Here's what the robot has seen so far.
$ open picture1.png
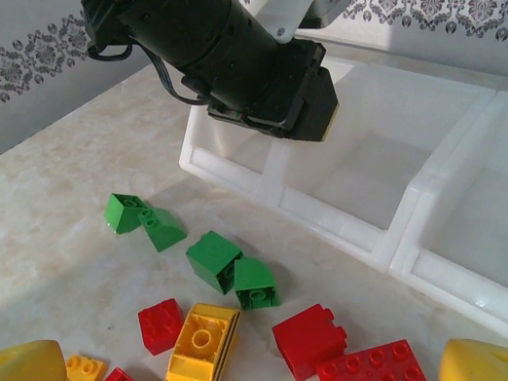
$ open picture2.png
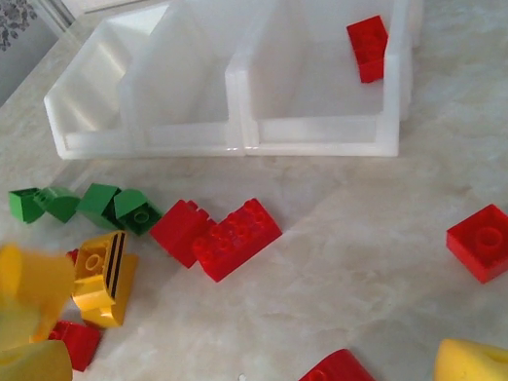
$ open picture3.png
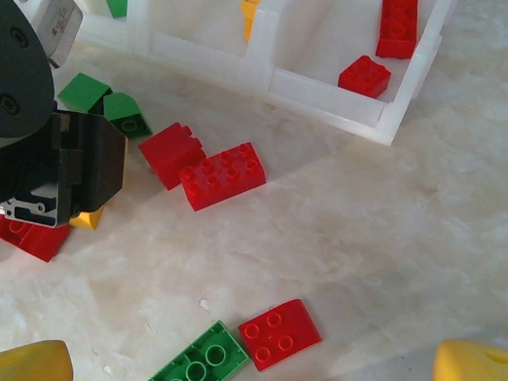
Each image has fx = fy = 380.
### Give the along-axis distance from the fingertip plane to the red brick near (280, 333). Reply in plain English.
It's 12.0 cm.

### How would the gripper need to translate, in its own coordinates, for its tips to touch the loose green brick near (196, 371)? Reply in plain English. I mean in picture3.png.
Go 3.6 cm left, 12.4 cm down and 10.8 cm forward.

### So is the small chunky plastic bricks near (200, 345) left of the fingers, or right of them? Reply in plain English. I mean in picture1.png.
That's left.

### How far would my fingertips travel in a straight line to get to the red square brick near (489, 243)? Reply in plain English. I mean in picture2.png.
That's about 18.0 cm.

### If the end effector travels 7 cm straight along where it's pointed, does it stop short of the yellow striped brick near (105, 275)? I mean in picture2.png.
yes

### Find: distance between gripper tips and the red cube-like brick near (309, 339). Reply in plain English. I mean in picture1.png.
Something like 17.2 cm.

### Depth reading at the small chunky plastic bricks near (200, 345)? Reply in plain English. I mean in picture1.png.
Looks like 25.9 cm.

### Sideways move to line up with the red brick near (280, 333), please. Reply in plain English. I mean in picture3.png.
My estimate is 1.9 cm right.

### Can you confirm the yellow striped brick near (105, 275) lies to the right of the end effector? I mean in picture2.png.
no

